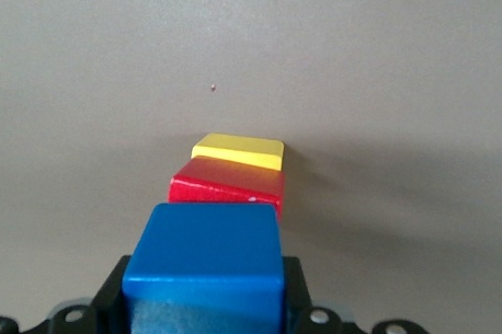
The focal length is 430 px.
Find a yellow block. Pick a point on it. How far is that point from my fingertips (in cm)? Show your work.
Where the fingertips would meet: at (212, 280), depth ~ 16.4 cm
Yellow block: at (239, 151), depth ~ 23.5 cm
Ahead = object depth - fingertip depth = 23.5 - 16.4 = 7.1 cm
Right of the fingertips ~ 1.0 cm
Down from the fingertips ~ -4.6 cm
Total distance = sqrt(ahead**2 + right**2 + down**2) = sqrt(7.1**2 + 1.0**2 + (-4.6)**2) = 8.5 cm
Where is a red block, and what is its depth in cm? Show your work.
Pixel: (225, 186)
Edge pixels: (173, 177), (281, 193)
Span in the image = sqrt((281 - 173)**2 + (193 - 177)**2) = 109 px
True span ~ 4.8 cm
Depth = focal length * true span / span in the image = 430 * 4.8 / 109 = 18.9 cm
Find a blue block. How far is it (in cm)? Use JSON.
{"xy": [205, 295], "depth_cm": 12.5}
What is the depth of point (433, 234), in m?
0.269
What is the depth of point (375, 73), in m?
0.259
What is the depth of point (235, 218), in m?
0.157
